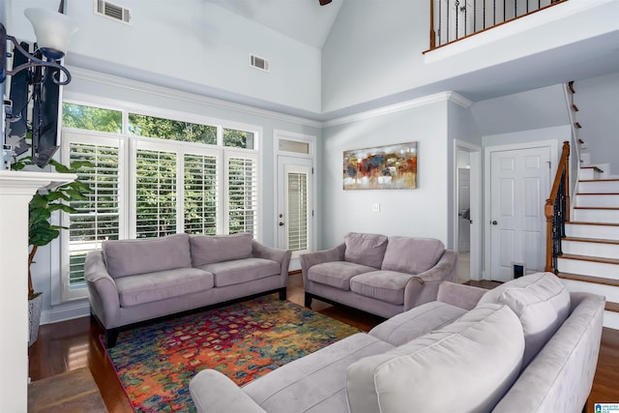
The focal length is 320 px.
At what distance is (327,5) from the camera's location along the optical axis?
4891 mm

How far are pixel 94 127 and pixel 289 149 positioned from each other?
9.26 feet

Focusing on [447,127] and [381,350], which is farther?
[447,127]

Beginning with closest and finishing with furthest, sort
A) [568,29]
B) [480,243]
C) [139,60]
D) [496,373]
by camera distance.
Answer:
[496,373] < [568,29] < [139,60] < [480,243]

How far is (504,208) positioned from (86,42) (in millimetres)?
5690

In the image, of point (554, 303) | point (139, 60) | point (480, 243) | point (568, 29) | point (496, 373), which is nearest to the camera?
point (496, 373)

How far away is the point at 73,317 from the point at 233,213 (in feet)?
7.25

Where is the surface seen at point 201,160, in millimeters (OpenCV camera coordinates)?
(-1484, -639, 4410)

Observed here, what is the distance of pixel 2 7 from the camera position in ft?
4.71

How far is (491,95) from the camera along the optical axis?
437 centimetres

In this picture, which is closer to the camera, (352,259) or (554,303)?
(554,303)

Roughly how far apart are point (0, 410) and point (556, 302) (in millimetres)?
2391

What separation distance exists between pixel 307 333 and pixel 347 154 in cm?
317

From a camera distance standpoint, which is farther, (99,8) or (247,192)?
(247,192)

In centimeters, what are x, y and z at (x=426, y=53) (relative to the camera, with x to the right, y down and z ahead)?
(143, -187, 393)

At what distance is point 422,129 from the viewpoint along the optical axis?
4441 millimetres

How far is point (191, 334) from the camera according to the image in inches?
122

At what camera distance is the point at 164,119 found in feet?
13.7

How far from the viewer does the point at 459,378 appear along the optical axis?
0.84 metres

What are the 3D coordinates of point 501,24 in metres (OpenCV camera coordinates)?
(1.97, -1.87, 3.29)

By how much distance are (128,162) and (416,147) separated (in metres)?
3.71

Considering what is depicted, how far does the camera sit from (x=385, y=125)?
16.0 feet

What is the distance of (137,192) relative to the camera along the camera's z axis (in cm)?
385
